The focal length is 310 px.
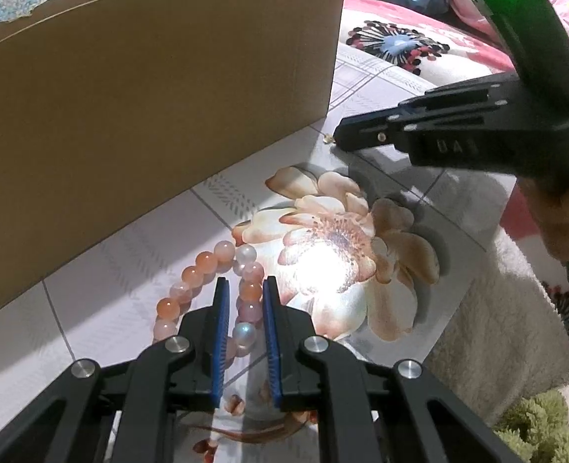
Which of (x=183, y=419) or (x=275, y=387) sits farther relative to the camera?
(x=183, y=419)

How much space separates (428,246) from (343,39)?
0.948ft

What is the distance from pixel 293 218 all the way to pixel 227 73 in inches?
3.16

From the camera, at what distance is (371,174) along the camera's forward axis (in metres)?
0.185

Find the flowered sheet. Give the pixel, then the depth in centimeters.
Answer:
(343, 254), 14.9 centimeters

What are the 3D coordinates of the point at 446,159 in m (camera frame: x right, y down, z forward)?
(0.069, -0.028, 0.112)

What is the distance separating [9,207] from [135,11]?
9.2 centimetres

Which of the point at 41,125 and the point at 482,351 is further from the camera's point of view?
the point at 482,351

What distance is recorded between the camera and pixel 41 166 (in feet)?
0.290

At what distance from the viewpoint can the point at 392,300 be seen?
135mm

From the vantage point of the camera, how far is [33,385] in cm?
9.0

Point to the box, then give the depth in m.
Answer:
(96, 105), 0.092 m

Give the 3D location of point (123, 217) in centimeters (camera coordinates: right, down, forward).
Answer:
(-8.3, -0.6, 14.2)

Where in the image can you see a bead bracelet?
(215,289)

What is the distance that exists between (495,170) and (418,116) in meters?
0.050

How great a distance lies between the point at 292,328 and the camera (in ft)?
0.295

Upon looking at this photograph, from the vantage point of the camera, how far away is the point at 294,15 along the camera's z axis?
130mm

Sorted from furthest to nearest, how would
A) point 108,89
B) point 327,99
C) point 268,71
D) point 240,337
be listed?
1. point 327,99
2. point 268,71
3. point 240,337
4. point 108,89

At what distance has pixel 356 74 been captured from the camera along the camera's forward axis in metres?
0.249

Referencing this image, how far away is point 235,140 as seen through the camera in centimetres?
16.6
